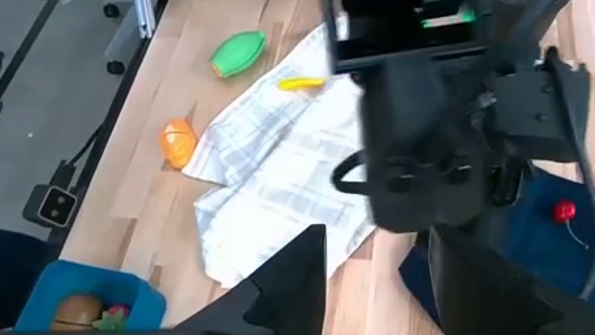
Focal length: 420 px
Could you estimate how far point (452, 158) is from the camera?
Answer:
185 millimetres
Estimate the distance from the camera to point (361, 284).
Answer:
457 millimetres
please estimate depth for point (80, 69)
Answer:
2161 millimetres
